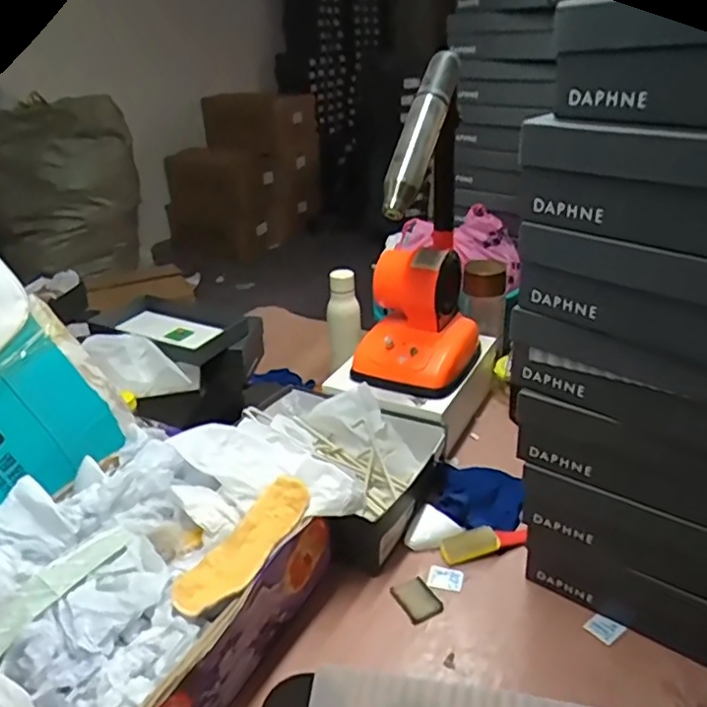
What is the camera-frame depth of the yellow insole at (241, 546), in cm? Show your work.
Opposite edges: (180, 613), (307, 487)
True size across the line of sight ≈ 20.4 cm
Apparent size = √((307 − 180)² + (613 − 487)²) = 179 px
Focal length ≈ 630 px
Depth = focal length × true size ÷ apparent size = 630 × 20.4 ÷ 179 = 71.8 cm
